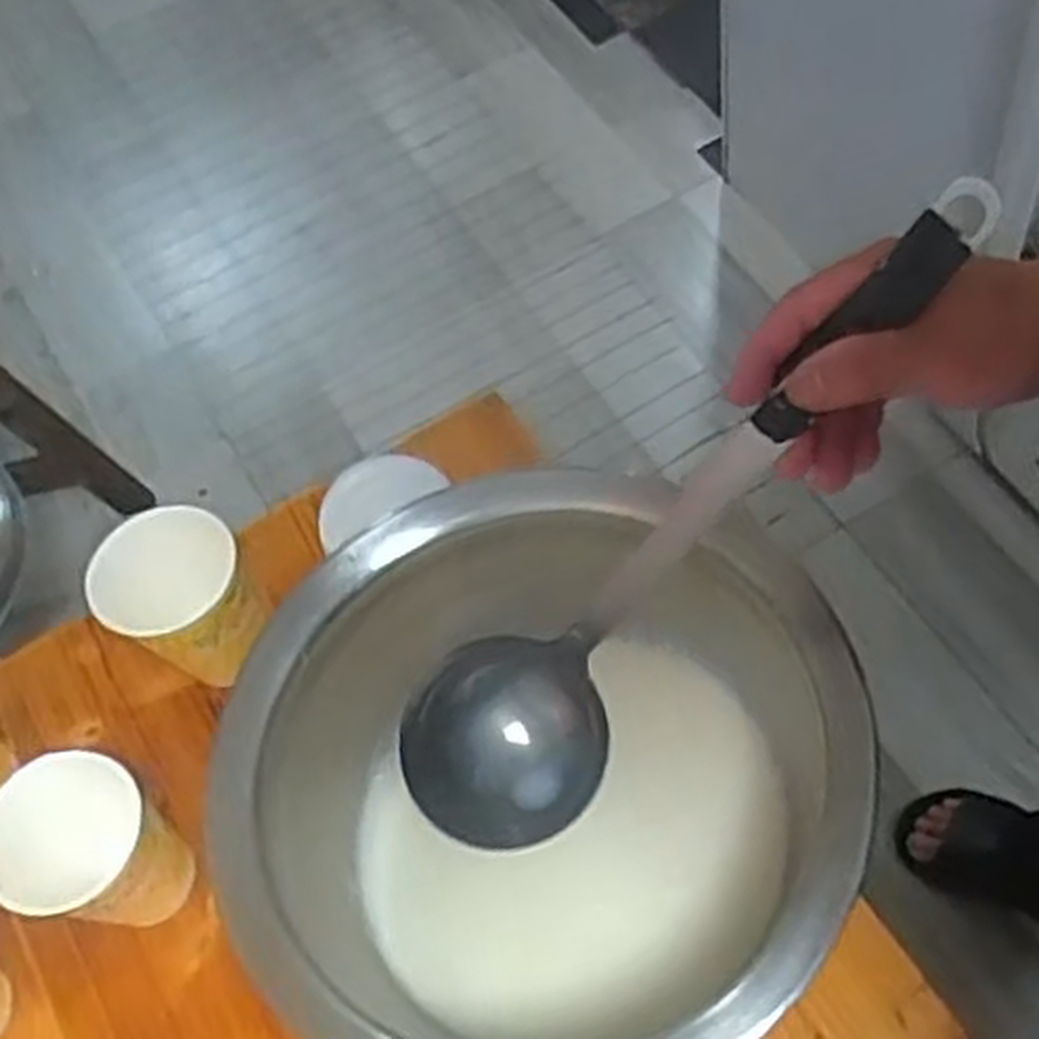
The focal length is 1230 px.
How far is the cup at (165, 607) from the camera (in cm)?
69.8
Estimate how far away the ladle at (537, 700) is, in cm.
49.8
